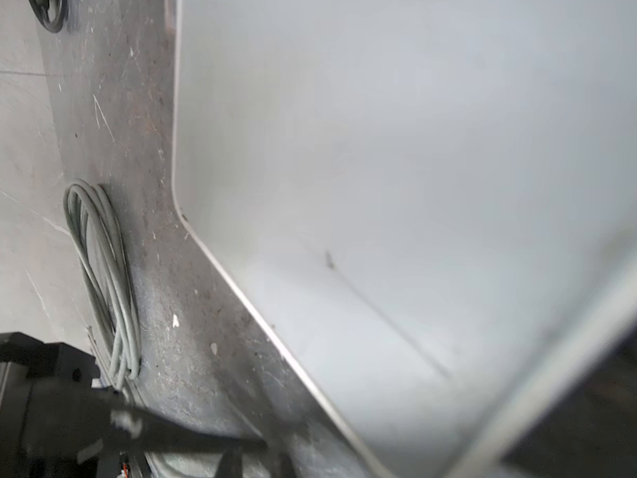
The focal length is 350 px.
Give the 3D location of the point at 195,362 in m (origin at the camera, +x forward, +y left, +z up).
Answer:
(0.182, 0.069, -0.064)

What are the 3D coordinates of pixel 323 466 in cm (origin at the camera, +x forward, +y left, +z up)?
(10.8, -0.1, -6.7)

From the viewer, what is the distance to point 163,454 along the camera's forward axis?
10.5 cm

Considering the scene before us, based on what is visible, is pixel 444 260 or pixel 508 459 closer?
pixel 444 260

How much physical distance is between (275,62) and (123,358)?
294mm

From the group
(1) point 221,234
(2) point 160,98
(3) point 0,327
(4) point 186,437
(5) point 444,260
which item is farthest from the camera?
(3) point 0,327

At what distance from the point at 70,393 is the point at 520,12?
140mm

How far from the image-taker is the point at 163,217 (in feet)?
0.608

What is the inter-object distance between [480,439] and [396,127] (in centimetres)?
3.8

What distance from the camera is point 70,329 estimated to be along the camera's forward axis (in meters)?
0.618

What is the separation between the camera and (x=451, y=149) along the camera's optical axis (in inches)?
1.74

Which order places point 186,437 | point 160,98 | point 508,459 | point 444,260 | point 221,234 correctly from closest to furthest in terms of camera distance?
point 444,260 → point 508,459 → point 221,234 → point 186,437 → point 160,98

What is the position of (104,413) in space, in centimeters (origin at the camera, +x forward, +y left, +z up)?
(10.5, 7.2, -5.5)

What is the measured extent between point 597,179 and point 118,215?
0.300 meters

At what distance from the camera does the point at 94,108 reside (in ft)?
0.897

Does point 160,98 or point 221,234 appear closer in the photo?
point 221,234

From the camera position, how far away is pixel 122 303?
26.1 centimetres

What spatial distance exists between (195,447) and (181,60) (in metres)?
0.112

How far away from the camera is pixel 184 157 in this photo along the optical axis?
0.099 metres

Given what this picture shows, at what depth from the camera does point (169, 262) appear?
18.9 cm

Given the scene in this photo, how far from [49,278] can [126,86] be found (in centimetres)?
57.6

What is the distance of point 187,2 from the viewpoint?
8.4cm

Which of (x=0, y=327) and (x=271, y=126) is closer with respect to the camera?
(x=271, y=126)
